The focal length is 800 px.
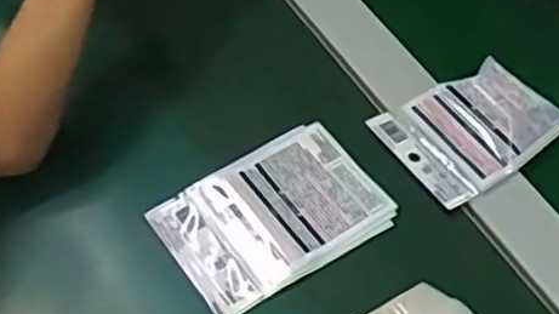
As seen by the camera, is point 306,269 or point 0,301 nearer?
point 306,269

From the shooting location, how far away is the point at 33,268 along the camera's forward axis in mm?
684

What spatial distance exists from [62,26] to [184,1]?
0.181 metres

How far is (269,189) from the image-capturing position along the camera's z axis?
1.905ft

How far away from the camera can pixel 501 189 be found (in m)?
0.571

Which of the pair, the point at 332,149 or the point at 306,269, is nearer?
the point at 306,269

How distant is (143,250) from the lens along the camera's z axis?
68.9 centimetres

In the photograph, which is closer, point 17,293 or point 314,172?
point 314,172

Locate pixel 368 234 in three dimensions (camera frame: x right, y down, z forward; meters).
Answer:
(0.063, 0.055, 0.560)

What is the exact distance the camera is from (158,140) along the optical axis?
26.94 inches

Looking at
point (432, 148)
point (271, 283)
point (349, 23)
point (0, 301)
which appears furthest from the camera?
point (349, 23)

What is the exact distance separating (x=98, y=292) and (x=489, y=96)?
0.369 m

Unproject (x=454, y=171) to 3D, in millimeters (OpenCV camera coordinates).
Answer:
(129, 11, 584)

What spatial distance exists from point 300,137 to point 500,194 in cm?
15.5

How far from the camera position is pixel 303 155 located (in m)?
0.598

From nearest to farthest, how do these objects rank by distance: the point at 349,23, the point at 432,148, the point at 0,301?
the point at 432,148 < the point at 0,301 < the point at 349,23

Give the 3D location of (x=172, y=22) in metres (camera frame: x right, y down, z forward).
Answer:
(-0.096, -0.121, 0.733)

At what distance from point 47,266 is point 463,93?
1.226 feet

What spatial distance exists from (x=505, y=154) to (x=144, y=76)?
0.319 meters

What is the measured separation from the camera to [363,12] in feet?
3.625

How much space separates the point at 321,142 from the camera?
610 millimetres

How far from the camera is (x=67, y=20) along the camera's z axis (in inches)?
22.66

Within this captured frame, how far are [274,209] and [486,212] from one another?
15.2 cm
